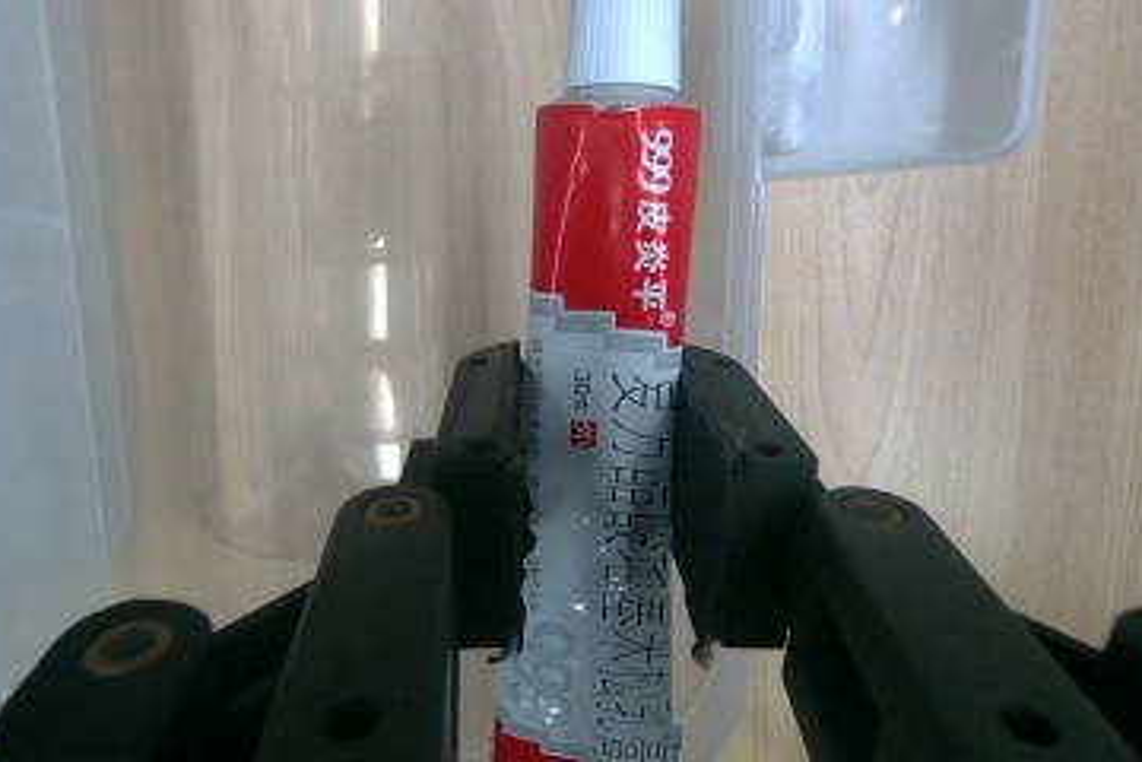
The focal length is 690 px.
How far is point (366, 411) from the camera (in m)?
0.24
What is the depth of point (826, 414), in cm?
21.7
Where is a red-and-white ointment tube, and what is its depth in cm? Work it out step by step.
Location: (582, 687)
Edge pixels: (530, 378), (676, 384)
Size in pixels = √((676 − 530)² + (384 − 378)²) = 146 px
True size ≈ 2.0 cm
Distance from the camera = focal length × true size / size in pixels = 690 × 2.0 / 146 = 9.5 cm
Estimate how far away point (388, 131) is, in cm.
22.4
